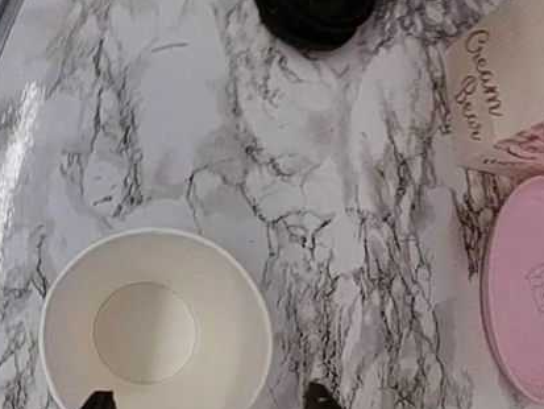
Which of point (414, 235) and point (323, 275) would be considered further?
point (414, 235)

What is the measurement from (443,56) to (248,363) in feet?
1.11

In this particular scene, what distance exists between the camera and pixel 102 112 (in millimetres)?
282

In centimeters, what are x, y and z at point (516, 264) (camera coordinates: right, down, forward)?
(21.4, 5.3, 35.6)

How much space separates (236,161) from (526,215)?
26.7 cm

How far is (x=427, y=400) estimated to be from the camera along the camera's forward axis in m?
0.30

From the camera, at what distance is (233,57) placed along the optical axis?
0.32 meters

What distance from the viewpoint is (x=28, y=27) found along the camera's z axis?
11.02 inches

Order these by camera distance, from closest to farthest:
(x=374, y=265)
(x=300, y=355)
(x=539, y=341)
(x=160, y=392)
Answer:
(x=160, y=392) → (x=300, y=355) → (x=374, y=265) → (x=539, y=341)

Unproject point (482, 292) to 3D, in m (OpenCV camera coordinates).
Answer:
(0.172, 0.071, 0.339)

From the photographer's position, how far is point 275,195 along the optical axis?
0.31 m

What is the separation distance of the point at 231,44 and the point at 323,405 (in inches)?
11.49

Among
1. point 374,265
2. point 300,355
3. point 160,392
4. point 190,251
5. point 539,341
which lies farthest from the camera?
point 539,341

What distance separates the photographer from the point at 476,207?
0.36 meters

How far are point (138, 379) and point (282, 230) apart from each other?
132mm

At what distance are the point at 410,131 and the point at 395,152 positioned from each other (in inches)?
1.06

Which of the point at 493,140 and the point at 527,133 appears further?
the point at 493,140

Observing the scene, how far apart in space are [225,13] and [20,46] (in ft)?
0.52

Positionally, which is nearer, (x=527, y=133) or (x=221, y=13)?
(x=527, y=133)

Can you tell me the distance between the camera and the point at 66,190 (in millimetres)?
263

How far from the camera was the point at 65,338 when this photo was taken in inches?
6.29

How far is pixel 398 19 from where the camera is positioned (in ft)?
1.28

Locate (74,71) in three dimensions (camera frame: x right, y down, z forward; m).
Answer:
(-0.135, -0.092, 0.283)
